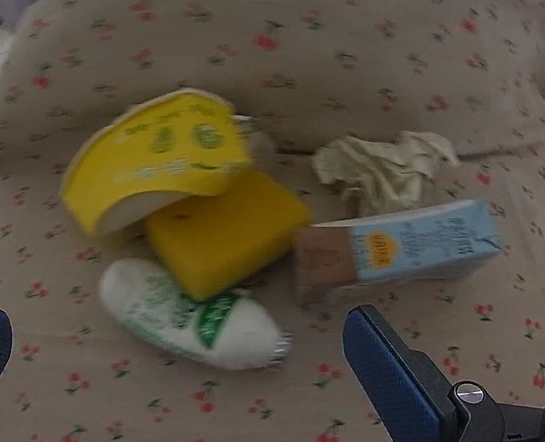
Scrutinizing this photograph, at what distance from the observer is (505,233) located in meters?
0.266

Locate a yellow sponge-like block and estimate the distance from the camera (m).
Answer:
(228,240), 0.216 m

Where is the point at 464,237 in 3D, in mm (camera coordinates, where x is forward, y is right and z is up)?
(207, 109, -10)

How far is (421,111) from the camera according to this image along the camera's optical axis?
0.258 meters

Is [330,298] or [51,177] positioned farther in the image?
[51,177]

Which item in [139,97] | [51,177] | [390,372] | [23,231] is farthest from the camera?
[51,177]

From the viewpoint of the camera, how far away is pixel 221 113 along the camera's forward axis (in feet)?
0.738

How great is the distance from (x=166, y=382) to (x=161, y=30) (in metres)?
0.209

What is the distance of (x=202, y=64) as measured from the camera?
0.724 feet

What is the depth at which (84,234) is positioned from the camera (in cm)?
26.6

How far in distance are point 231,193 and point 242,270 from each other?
0.049 metres

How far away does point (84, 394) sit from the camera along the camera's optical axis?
209 millimetres

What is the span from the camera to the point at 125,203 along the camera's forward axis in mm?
195

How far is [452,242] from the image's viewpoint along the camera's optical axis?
0.673 feet

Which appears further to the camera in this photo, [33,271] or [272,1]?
[33,271]

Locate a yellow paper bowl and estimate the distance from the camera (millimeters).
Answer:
(157, 162), 201 millimeters

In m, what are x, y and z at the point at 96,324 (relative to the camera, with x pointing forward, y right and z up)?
(0.233, -0.110, -0.069)

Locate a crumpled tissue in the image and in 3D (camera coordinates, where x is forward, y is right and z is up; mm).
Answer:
(384, 168), at (248, 72, 32)

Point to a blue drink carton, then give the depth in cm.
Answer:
(403,253), 20.4 cm

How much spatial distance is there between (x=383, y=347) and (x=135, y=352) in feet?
0.590

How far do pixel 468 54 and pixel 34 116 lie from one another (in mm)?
316
